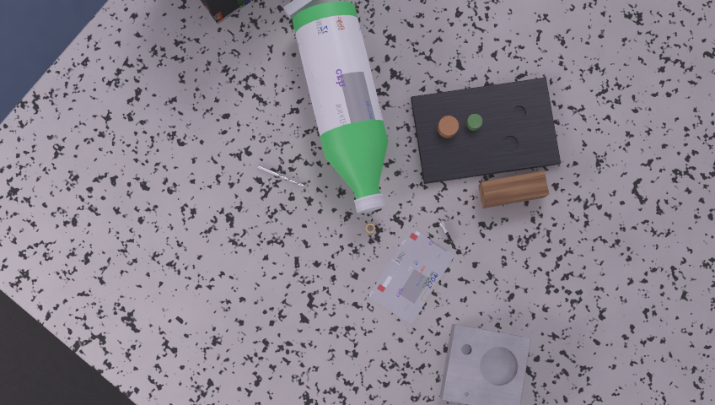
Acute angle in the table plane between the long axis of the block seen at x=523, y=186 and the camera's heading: 80 deg
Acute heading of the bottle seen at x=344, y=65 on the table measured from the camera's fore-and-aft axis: 14 deg
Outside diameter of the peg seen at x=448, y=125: 2.1 cm
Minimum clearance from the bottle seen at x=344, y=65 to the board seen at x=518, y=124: 3.8 cm
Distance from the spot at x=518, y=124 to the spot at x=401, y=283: 20.9 cm
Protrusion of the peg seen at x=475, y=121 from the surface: 1.3 cm
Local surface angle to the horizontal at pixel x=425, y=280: 0 deg
